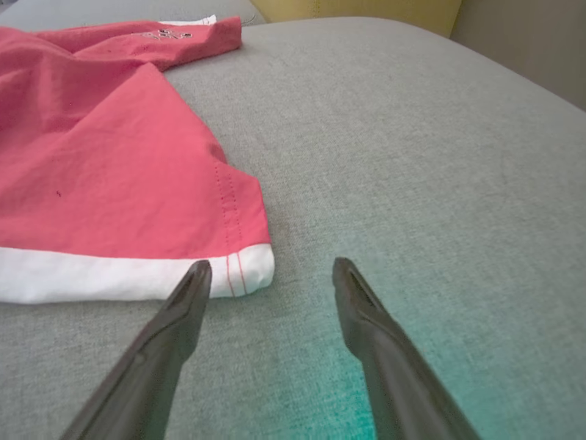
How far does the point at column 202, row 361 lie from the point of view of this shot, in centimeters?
The depth is 10.1 centimeters.
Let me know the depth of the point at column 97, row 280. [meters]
Close to 0.110 meters.
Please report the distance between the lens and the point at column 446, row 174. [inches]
Roughly 6.7 inches.
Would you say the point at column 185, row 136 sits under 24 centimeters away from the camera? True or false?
True
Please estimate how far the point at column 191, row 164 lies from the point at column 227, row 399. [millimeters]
Best guess: 99 millimeters.
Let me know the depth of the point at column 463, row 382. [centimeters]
Maybe 10.4 centimeters.
